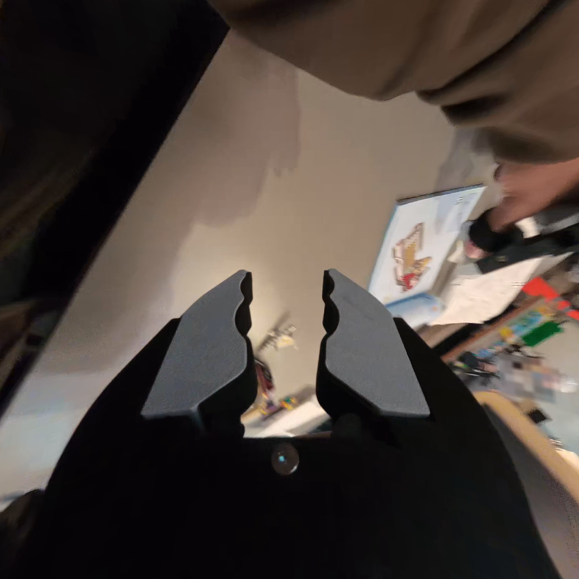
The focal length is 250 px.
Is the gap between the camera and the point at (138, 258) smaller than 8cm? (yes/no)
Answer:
no
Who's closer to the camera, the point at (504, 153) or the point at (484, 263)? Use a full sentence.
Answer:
When the point at (504, 153) and the point at (484, 263) are compared by distance to the camera, the closer is the point at (504, 153).
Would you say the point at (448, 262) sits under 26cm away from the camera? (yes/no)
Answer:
no
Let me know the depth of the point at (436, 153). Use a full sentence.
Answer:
Judging by eye, the point at (436, 153) is 24.1cm from the camera.
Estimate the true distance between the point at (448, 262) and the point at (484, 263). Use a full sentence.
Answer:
The real-world distance between the point at (448, 262) and the point at (484, 263) is approximately 17.9cm.
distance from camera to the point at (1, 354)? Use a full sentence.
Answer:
The camera sees the point at (1, 354) at a depth of 18.3cm.
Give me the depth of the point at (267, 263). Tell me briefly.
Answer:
The point at (267, 263) lies at roughly 26.1cm from the camera.
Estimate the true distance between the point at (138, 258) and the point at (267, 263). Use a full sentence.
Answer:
Measured point to point, the point at (138, 258) and the point at (267, 263) are 11.7cm apart.
